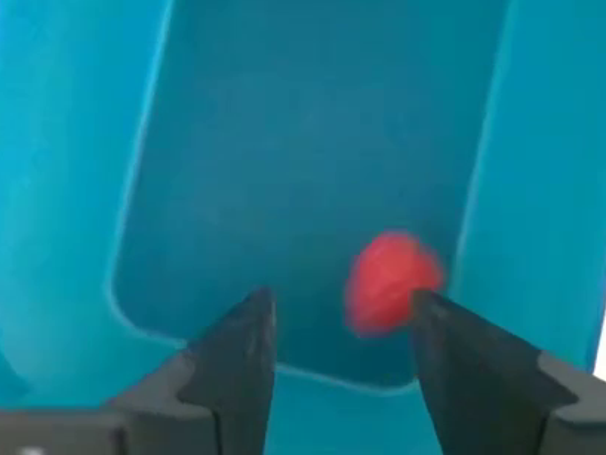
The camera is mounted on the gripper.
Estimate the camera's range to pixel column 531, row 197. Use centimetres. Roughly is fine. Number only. 13
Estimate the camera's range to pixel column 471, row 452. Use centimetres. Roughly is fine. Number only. 8
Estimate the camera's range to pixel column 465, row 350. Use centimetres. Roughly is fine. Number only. 8
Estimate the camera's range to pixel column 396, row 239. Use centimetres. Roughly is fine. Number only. 15
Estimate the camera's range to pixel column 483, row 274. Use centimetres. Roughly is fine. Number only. 14
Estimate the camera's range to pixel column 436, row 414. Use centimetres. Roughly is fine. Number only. 9
